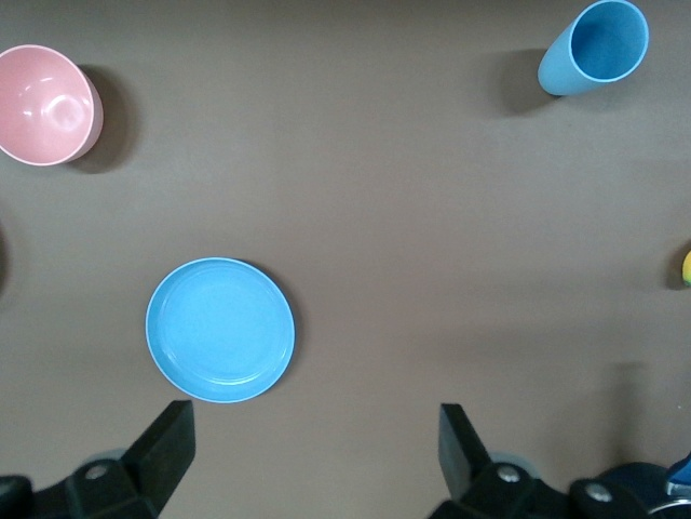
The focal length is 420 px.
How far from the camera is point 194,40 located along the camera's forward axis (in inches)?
20.35

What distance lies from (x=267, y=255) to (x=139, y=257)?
173 millimetres

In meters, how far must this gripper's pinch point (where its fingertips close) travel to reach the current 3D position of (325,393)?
0.432

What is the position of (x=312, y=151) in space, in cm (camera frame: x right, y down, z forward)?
(-4.5, -13.9, 53.2)

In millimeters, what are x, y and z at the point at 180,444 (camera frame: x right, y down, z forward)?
(-56, 61, 138)

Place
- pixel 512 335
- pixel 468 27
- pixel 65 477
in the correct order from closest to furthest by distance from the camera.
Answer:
pixel 468 27
pixel 512 335
pixel 65 477

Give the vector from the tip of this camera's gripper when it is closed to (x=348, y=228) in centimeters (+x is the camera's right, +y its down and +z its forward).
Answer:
(1.1, -10.2, 38.0)

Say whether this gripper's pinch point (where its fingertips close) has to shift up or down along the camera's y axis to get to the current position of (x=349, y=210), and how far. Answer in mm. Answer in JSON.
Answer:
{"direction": "up", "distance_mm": 125}

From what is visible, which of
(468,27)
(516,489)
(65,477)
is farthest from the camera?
(65,477)

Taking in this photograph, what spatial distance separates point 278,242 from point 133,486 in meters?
0.451

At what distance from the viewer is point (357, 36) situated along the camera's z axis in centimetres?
51.1

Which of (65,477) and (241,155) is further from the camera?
(65,477)

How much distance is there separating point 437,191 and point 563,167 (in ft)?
0.527

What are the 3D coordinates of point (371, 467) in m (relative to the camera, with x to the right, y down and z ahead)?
(0.034, 0.293, 0.591)

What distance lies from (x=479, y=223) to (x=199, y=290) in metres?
0.380

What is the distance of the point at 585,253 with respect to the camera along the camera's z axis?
53.9cm

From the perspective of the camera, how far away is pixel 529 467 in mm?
584

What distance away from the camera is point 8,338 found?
579mm

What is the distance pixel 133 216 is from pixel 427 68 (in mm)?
423

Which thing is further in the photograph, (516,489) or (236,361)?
(236,361)

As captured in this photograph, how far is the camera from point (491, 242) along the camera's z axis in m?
0.541

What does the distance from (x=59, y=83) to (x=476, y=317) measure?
60.7 cm

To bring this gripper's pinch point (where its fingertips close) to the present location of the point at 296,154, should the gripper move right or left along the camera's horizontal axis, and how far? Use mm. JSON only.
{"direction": "left", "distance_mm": 55}

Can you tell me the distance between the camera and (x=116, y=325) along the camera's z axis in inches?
22.54

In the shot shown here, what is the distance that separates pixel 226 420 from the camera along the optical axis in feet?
1.926

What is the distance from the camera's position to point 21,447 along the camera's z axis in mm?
602

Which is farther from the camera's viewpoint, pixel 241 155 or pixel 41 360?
pixel 41 360
